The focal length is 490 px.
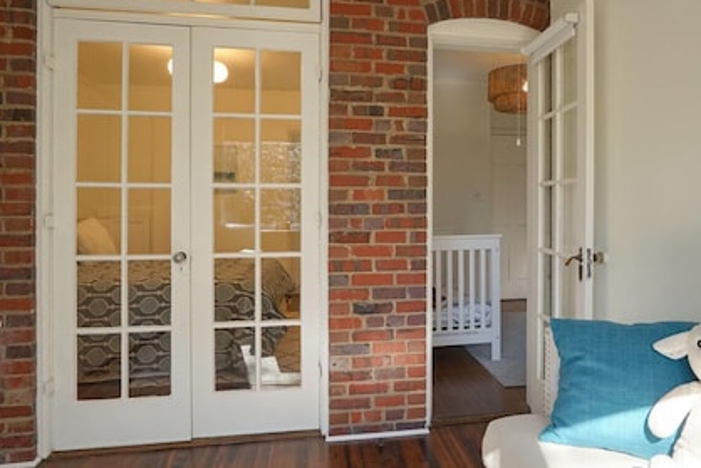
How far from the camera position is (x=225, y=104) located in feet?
8.95

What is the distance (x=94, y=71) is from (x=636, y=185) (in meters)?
2.71

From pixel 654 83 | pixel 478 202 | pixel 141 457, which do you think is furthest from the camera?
pixel 478 202

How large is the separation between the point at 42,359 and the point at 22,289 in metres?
0.36

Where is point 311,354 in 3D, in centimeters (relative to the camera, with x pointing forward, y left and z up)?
(280, 19, -66)

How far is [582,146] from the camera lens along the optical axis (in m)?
2.12

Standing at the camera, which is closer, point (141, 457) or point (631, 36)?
point (631, 36)

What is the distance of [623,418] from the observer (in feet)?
4.45

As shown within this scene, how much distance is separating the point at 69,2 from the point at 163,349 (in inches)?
71.5

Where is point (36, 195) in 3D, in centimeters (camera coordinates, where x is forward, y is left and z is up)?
(265, 150, 20)

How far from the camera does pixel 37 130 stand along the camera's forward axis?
2643mm

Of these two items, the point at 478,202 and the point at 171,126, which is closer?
the point at 171,126

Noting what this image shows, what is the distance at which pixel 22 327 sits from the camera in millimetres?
2659

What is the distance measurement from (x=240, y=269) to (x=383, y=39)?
1482 mm

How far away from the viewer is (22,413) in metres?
2.67

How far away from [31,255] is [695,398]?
2863 millimetres

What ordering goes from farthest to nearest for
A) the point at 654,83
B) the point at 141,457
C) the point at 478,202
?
the point at 478,202
the point at 141,457
the point at 654,83

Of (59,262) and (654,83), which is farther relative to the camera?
(59,262)

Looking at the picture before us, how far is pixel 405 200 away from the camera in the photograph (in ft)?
8.94

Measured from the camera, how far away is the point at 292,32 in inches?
107

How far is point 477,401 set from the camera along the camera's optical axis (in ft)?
10.1

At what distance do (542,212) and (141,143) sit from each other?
219cm

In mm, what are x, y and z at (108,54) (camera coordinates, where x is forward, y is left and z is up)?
(2710, 1219, 933)
